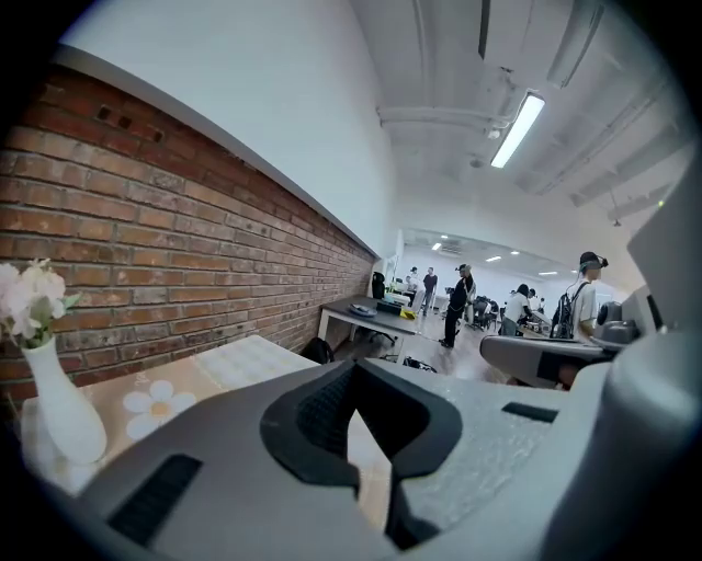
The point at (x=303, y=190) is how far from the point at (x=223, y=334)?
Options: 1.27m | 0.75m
0.75m
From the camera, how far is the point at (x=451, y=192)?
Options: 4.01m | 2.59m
2.59m
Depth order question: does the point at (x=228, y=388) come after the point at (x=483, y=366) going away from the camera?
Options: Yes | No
No
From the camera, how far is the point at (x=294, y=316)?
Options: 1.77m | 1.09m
1.09m
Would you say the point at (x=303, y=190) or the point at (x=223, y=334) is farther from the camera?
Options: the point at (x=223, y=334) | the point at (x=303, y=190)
the point at (x=303, y=190)
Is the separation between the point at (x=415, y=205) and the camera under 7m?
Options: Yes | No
Yes
